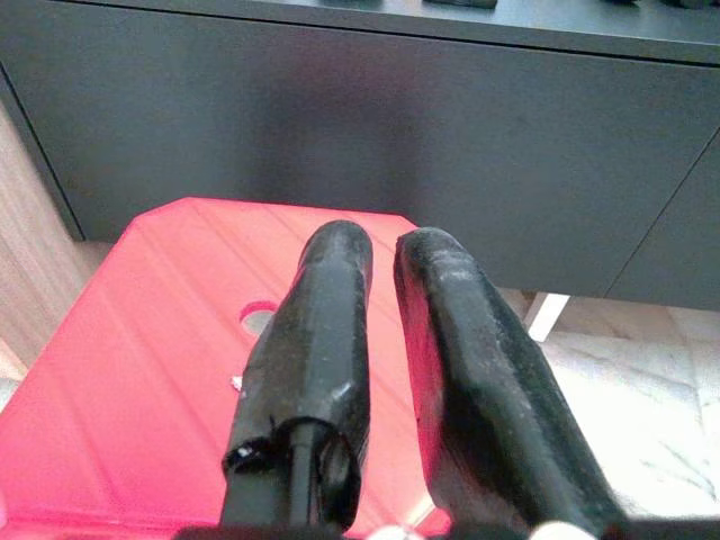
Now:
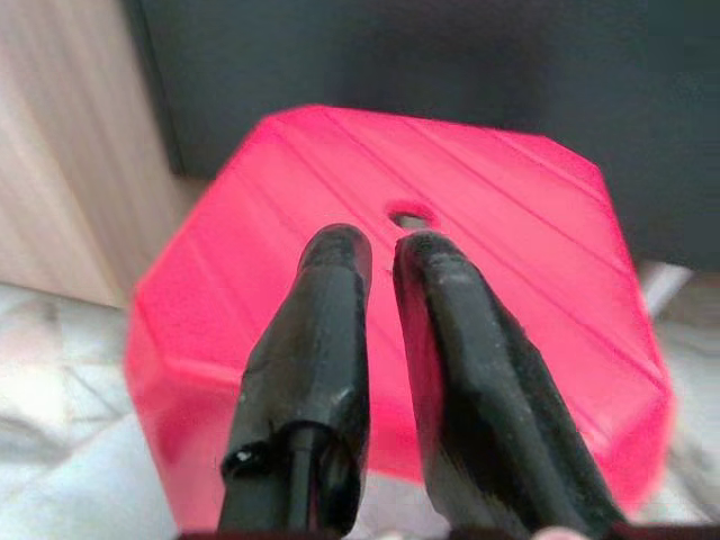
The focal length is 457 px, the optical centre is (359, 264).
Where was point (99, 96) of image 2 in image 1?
out of view
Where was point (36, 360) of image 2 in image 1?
out of view
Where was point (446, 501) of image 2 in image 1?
on the gripper
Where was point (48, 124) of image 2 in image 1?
out of view
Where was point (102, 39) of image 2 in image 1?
out of view
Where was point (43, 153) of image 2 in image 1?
out of view
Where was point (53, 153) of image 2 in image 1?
out of view
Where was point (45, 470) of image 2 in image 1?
out of view
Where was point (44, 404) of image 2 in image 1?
out of view
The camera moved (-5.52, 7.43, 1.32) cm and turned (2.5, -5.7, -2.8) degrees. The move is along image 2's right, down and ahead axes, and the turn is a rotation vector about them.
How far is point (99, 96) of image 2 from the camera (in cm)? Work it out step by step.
In image 1: out of view, so can't triangulate
Estimated depth: about 53.9 cm
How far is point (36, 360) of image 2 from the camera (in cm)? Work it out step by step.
In image 1: out of view, so can't triangulate
Estimated depth: about 71.8 cm
